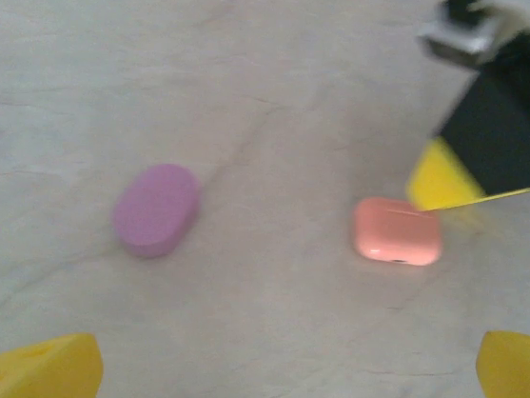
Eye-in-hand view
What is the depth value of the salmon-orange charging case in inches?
Approximately 10 inches
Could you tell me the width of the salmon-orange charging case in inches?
Approximately 2 inches
